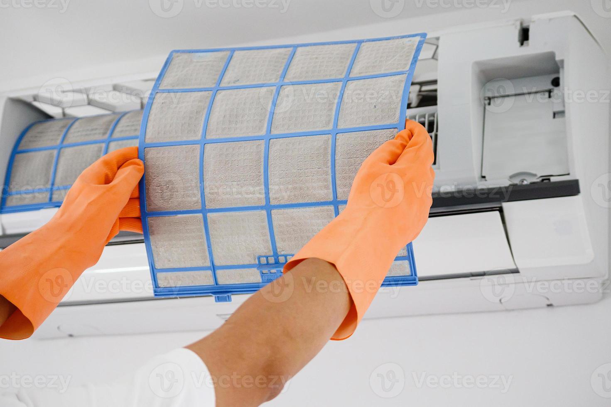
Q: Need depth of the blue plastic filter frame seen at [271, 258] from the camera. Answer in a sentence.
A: The camera sees the blue plastic filter frame seen at [271, 258] at a depth of 94.6 centimeters.
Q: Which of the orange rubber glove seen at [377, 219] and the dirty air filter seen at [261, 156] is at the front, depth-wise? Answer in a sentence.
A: Of the orange rubber glove seen at [377, 219] and the dirty air filter seen at [261, 156], the lower depth value goes to the orange rubber glove.
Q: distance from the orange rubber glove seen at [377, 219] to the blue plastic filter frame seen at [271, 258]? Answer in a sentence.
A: Measured point to point, the orange rubber glove seen at [377, 219] and the blue plastic filter frame seen at [271, 258] are 23.8 centimeters apart.
